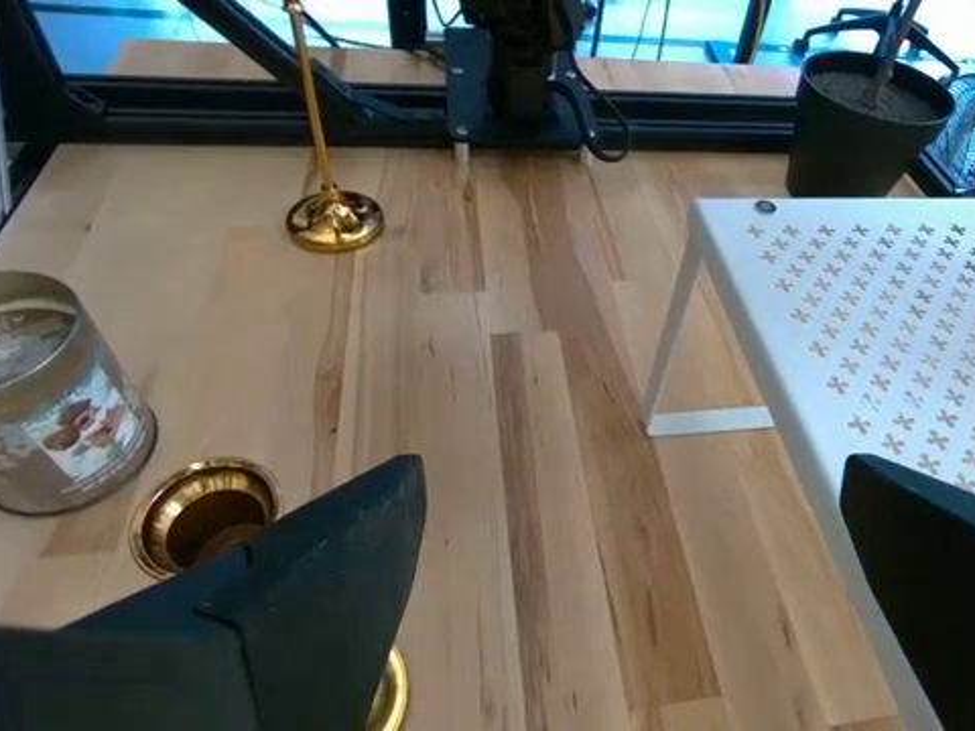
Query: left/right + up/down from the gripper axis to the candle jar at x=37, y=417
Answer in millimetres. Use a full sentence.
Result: The alignment correction needed for the candle jar at x=37, y=417 in the gripper's frame is 240 mm left and 60 mm down.
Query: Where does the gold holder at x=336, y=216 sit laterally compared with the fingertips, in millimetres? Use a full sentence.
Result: For the fingers to line up with the gold holder at x=336, y=216, the hand should shift 189 mm left.
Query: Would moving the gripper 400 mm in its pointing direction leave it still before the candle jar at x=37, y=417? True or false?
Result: false
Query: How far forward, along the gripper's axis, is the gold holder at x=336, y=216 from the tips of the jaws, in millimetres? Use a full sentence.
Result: Along the tool axis, the gold holder at x=336, y=216 sits beyond the tool tip by 376 mm.
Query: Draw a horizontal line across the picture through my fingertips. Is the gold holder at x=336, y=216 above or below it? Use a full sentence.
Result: The gold holder at x=336, y=216 appears above the fingertips in the picture.
